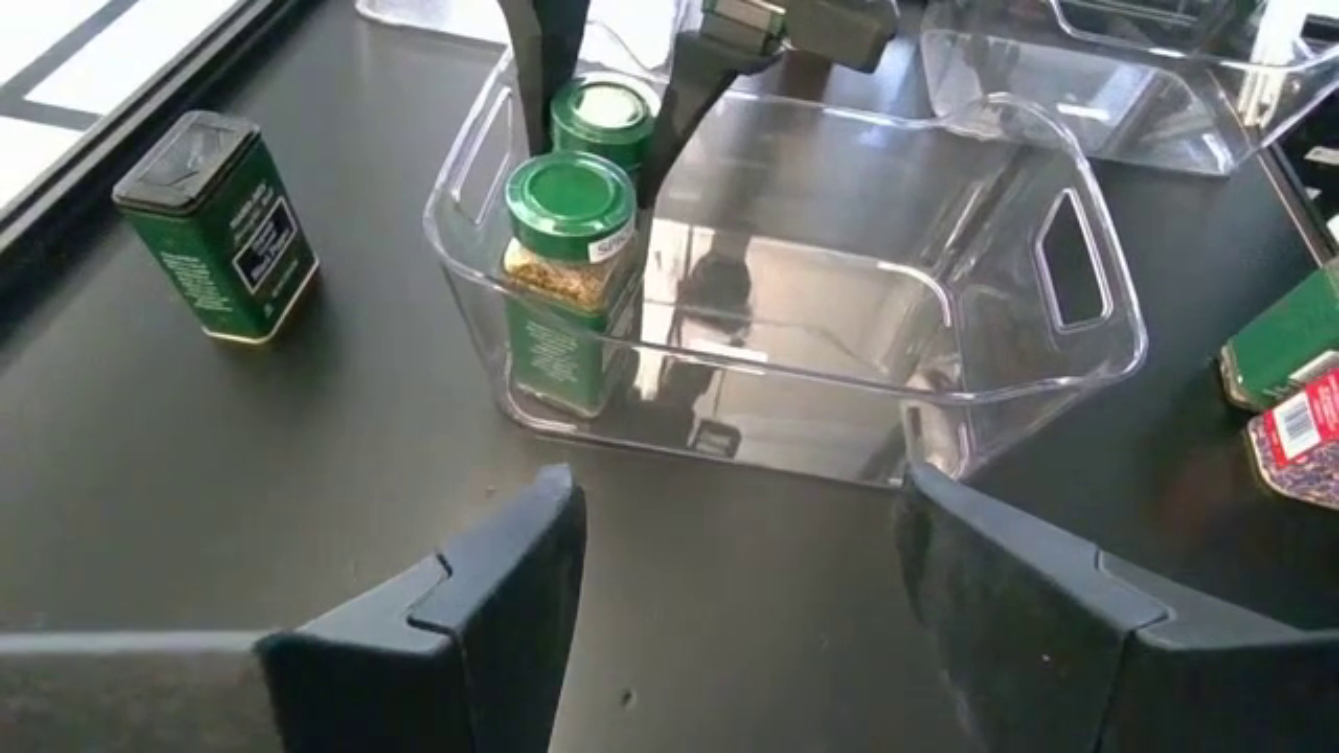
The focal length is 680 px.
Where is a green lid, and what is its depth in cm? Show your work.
Location: (570, 189)
Endpoints: (509, 208), (634, 208)
Apparent size = 634 - 509 = 125 px
Physical size ≈ 4.2 cm
Depth = focal length · physical size / apparent size = 680 · 4.2 / 125 = 22.8 cm
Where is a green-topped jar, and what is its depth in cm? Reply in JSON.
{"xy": [570, 260], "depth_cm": 23.2}
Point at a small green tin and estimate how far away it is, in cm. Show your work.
Location: (201, 199)
Endpoints: (166, 269), (283, 187)
Apparent size = √((283 - 166)² + (269 - 187)²) = 143 px
Physical size ≈ 5.8 cm
Depth = focal length · physical size / apparent size = 680 · 5.8 / 143 = 27.6 cm
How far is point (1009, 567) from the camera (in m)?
0.075
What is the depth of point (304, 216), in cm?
36.6
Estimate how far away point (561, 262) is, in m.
0.233
